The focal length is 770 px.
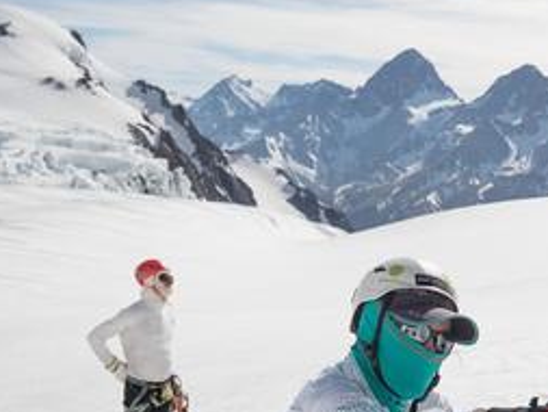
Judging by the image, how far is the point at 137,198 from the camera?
163 ft

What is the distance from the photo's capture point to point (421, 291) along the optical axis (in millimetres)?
3257

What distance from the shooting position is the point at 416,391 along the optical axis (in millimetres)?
3264

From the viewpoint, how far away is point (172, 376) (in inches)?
354

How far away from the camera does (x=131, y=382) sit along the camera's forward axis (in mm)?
8768
